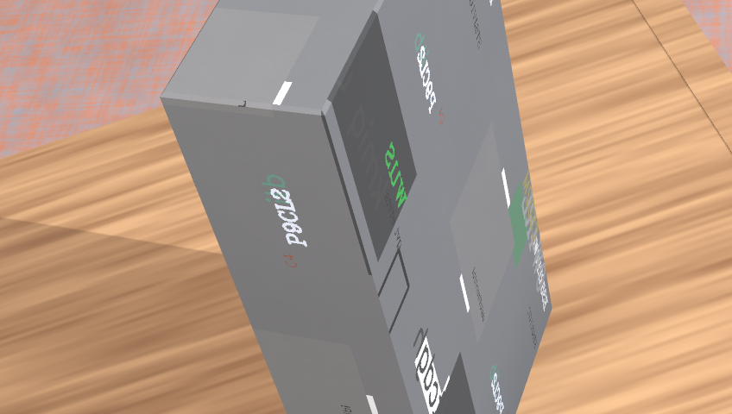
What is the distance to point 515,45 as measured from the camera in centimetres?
55.5

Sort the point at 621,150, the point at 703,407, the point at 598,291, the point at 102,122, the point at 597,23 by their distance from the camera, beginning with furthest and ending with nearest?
1. the point at 102,122
2. the point at 597,23
3. the point at 621,150
4. the point at 598,291
5. the point at 703,407

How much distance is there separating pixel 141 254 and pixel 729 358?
20.1 cm

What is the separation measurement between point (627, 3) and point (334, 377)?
25.5 centimetres

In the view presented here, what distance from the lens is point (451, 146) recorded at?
0.358 metres

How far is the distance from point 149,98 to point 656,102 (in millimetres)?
615

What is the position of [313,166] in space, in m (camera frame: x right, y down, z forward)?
(-0.010, -0.008, 0.299)

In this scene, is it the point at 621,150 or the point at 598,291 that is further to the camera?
the point at 621,150

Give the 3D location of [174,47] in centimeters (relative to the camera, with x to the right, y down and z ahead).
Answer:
(-14.1, -11.8, 111.3)

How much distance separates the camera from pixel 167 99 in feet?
0.983

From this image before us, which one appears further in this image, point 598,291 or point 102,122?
point 102,122

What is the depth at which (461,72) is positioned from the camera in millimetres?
358

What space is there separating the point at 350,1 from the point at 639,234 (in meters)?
0.203

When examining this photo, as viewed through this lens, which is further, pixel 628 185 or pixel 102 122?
pixel 102 122

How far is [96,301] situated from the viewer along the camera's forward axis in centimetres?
50.8

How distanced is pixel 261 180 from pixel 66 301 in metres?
0.220

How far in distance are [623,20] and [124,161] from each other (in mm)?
190

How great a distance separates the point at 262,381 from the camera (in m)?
0.471

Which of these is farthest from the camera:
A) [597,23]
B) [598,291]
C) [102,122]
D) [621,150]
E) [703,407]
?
[102,122]

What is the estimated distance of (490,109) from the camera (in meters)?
0.383

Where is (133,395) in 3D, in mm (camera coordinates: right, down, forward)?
(-74, 60, 477)

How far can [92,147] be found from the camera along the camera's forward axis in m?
0.562

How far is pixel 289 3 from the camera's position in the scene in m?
0.311
